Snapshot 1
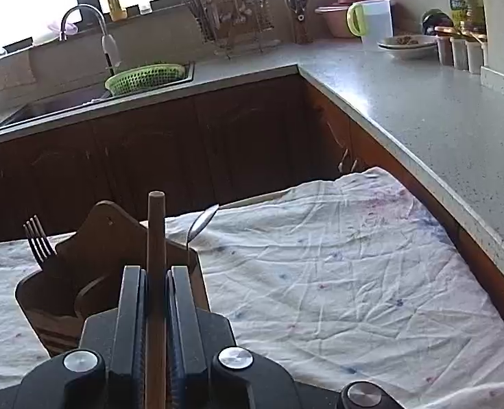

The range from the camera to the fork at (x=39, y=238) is 13.6 inches.
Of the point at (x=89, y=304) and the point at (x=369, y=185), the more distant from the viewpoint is the point at (x=369, y=185).
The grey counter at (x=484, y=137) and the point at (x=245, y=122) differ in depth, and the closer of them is the grey counter at (x=484, y=137).
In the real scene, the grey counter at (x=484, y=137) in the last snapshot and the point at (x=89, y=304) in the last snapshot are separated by 23.8 inches, point to point.
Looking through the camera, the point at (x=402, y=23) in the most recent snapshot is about 68.2 inches away.
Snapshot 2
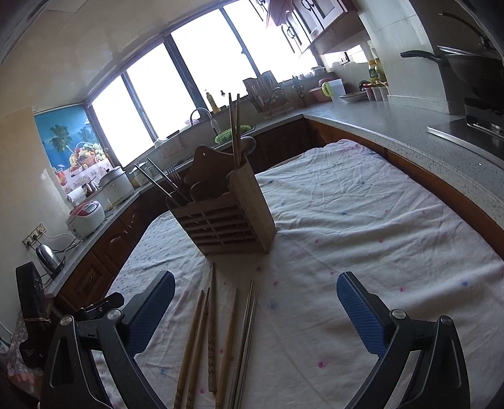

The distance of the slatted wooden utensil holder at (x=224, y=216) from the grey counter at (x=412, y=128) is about 19.0 inches.
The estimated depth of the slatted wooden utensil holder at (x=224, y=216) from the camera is 11.4 inches.
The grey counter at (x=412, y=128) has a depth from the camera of 13.6 inches.
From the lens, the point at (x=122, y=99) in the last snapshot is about 76.0 inches away.
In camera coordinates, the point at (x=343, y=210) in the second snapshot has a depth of 12.3 inches.
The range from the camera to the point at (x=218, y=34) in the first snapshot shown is 68.0 inches.
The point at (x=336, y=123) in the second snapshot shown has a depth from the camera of 26.5 inches.
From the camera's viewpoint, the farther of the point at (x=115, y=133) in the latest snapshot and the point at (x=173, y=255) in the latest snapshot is the point at (x=115, y=133) in the latest snapshot.
